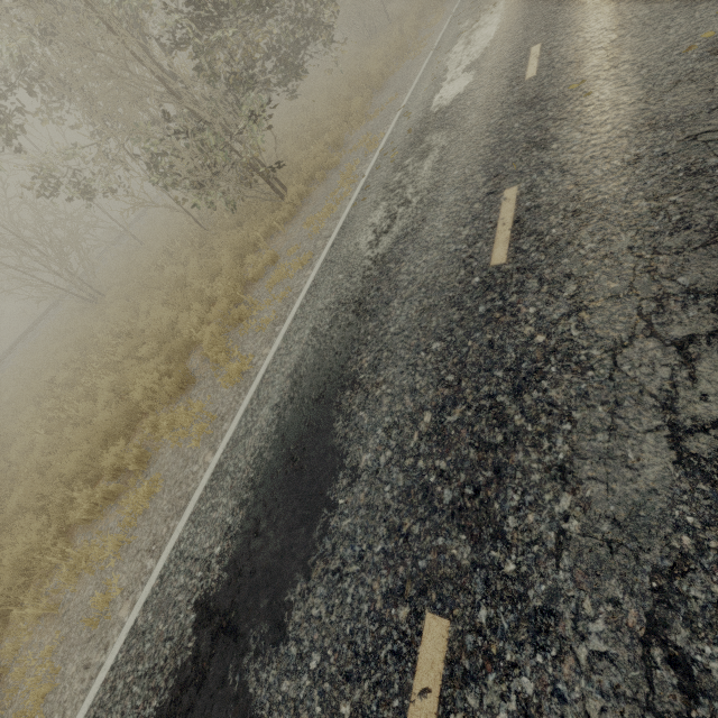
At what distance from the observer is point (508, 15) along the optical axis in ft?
31.3

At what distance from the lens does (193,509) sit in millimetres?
4684

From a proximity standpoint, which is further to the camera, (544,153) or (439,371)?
(544,153)

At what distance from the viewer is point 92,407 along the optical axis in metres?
9.28

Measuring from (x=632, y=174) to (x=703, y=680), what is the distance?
4327 mm

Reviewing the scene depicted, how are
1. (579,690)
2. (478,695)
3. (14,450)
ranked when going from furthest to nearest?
1. (14,450)
2. (478,695)
3. (579,690)

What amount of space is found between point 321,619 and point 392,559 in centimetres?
75

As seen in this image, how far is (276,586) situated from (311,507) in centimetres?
72

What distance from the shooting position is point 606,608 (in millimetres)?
2033

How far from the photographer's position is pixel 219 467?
4.91m

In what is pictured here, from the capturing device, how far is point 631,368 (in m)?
2.72

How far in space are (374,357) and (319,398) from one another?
87 cm

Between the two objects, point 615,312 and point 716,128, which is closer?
point 615,312

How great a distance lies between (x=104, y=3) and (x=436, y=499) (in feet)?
42.1

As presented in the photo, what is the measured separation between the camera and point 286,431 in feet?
14.8

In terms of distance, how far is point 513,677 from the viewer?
207 cm

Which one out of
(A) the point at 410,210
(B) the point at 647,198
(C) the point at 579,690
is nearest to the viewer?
(C) the point at 579,690

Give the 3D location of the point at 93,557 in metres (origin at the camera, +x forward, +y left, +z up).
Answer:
(5.32, 3.93, -2.93)

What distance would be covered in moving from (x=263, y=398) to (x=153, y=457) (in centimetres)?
279

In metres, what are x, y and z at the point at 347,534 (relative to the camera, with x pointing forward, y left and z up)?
(3.17, 0.10, -1.55)

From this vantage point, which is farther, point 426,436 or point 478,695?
point 426,436

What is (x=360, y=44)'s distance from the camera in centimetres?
2242

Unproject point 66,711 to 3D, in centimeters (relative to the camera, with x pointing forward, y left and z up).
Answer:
(402, 327, -395)
